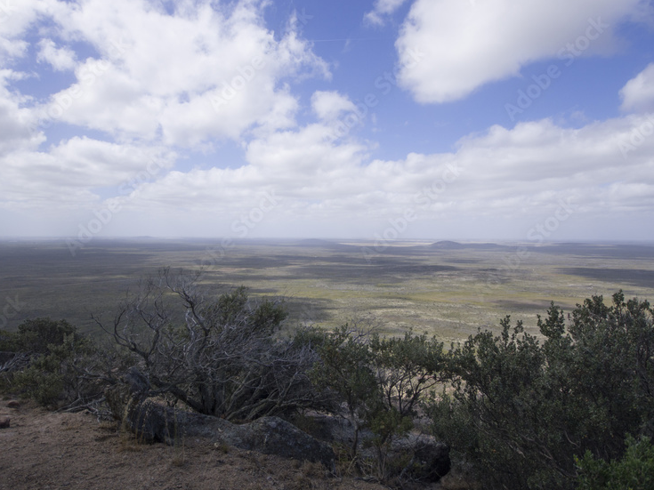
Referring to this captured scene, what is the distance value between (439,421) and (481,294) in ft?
144

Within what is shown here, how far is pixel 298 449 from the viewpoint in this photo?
6.08 m

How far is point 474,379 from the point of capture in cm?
722

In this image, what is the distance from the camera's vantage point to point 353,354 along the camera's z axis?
764cm

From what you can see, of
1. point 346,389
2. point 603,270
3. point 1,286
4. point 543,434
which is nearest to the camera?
point 543,434

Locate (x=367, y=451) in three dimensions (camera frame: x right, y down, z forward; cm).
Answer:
(76, 402, 737)

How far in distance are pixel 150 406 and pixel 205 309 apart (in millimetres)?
3107

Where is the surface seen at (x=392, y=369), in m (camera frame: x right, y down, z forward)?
(1.47, 2.82, 8.54)

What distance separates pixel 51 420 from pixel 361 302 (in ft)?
113

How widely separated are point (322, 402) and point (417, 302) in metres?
34.0

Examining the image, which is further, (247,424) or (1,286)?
(1,286)

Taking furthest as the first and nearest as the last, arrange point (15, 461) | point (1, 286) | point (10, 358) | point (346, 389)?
point (1, 286)
point (10, 358)
point (346, 389)
point (15, 461)

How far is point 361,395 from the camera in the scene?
23.3ft

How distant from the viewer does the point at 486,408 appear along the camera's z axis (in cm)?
681

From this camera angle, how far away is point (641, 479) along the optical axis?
142 inches

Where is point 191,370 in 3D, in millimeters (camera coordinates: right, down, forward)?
(-2521, 2338, 6879)

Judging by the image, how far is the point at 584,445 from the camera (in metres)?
6.07

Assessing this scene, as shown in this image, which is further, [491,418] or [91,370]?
[91,370]

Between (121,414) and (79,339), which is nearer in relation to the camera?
(121,414)

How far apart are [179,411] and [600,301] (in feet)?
26.3

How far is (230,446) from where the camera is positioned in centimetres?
591

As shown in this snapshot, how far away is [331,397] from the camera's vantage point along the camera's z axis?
8.34 metres

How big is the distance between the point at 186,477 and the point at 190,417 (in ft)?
4.72
